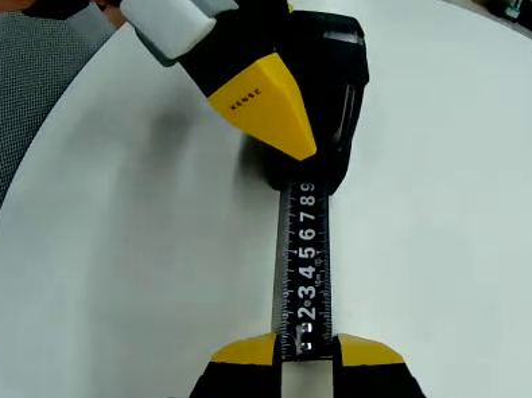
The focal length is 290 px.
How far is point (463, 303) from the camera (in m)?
0.14
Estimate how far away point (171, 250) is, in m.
0.14
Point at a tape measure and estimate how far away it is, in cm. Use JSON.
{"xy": [302, 313], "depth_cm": 11.8}
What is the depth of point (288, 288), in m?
0.12
